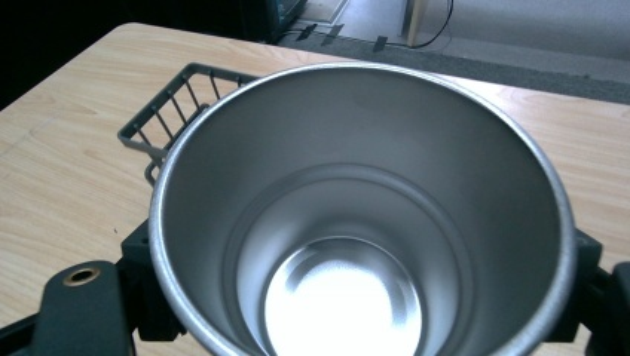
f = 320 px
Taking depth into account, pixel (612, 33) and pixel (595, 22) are 0.3 ft apart.
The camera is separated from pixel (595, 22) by 4.9 ft.
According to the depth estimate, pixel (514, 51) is 4.9 ft from the camera.
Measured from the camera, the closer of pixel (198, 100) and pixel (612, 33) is pixel (198, 100).
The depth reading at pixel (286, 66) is 1.4 ft.
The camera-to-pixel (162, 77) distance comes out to 1.4 ft.
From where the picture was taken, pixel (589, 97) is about 4.2 ft away.
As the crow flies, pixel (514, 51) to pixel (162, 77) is 5.3 ft.
